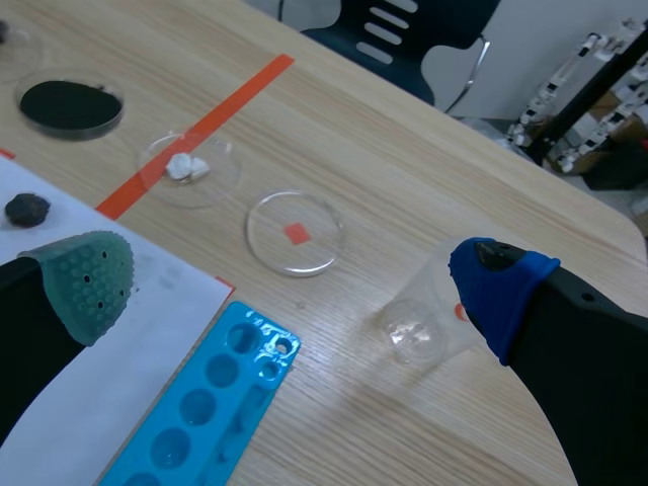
**Estimate how far from the lens pixel column 275, row 158 is. Answer in a sentence.**
The camera is separated from pixel column 275, row 158 by 16.4 in.

**From the camera's point of view, which is nearer: pixel column 523, row 110 or the rack at column 209, row 401? Answer in a sentence.**
When pixel column 523, row 110 and the rack at column 209, row 401 are compared by distance to the camera, the closer is the rack at column 209, row 401.

